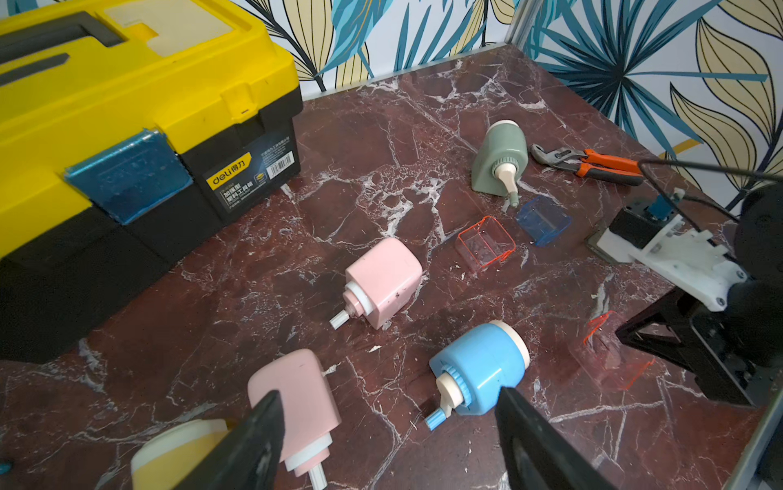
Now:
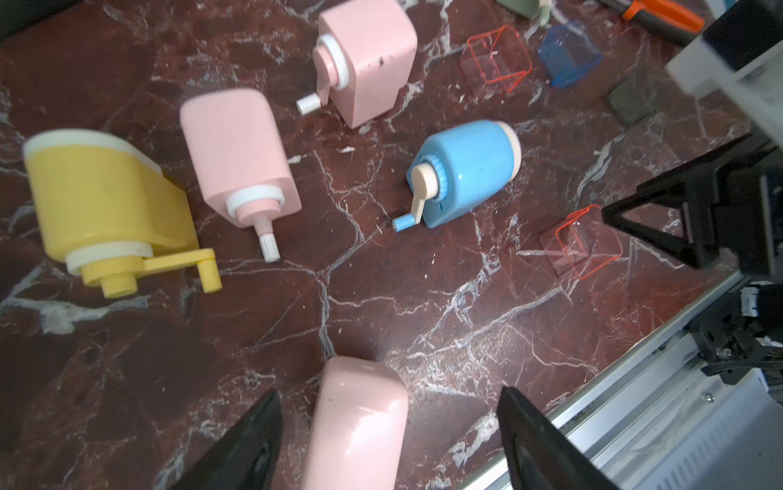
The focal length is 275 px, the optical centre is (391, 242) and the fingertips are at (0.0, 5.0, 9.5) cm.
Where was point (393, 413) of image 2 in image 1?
out of view
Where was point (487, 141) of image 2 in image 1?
[495, 346]
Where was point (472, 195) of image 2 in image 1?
[494, 400]
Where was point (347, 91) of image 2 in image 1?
[372, 314]
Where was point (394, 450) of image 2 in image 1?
out of view
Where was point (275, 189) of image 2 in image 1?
[326, 437]
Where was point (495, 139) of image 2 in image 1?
[502, 343]
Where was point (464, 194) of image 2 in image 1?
[486, 400]
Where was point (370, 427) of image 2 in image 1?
out of view
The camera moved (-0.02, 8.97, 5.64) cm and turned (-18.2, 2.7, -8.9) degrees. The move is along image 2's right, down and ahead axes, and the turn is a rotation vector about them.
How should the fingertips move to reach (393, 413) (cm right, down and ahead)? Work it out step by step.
Same point in image 1: out of view, so can't triangulate
Depth ≈ 16.0 cm
Right of the camera ≈ 0.1 cm
Down from the camera ≈ 9.3 cm
Offset = (right, down, depth) - fingertips = (0.1, 9.3, 16.0) - (0.0, 5.0, 9.5) = (0.1, 4.3, 6.5) cm
If I closed now, would that point be between the fingertips? no
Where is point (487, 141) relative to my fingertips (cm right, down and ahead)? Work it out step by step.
Same point in image 1: (495, 346)
Lens distortion: small, but non-square pixels can throw off triangulation
Depth ≈ 20.2 cm
Right of the camera ≈ 7.1 cm
Down from the camera ≈ -7.0 cm
Offset = (right, down, depth) - fingertips = (7.1, -7.0, 20.2) - (0.0, 5.0, 9.5) = (7.1, -12.0, 10.7) cm
If I closed now, would that point be between the fingertips? no
